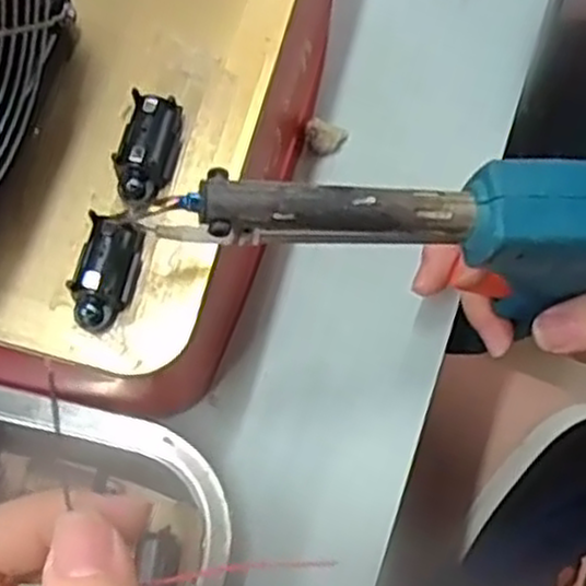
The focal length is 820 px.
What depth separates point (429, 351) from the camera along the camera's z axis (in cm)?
31.5

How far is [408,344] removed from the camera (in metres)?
0.313

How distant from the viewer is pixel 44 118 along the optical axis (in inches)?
11.03

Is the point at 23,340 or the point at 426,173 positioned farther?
the point at 426,173

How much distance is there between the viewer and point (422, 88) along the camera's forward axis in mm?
361

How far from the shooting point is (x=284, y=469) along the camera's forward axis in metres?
0.299

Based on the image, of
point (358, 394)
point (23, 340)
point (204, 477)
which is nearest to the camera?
point (23, 340)

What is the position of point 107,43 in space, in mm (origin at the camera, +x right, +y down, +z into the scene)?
(-64, -86, 288)

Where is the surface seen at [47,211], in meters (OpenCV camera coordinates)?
(-0.080, -0.026, 0.266)

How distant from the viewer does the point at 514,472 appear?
480mm

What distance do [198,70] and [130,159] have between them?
0.047 meters

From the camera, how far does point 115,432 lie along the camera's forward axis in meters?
0.285

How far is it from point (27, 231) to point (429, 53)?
0.637 feet

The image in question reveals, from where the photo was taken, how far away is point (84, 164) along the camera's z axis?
273 millimetres

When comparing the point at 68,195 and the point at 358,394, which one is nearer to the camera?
the point at 68,195

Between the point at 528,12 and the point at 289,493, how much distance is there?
0.239 metres

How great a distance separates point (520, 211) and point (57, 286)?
5.60 inches

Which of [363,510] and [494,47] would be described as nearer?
[363,510]

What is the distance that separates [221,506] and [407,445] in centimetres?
7.6

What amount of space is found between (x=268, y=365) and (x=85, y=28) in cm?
13.6

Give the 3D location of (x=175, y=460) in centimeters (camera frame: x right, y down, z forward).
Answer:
(-4.1, 5.9, 28.2)

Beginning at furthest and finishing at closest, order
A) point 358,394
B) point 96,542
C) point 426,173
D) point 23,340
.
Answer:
point 426,173 > point 358,394 > point 23,340 > point 96,542

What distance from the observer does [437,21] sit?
0.368 metres
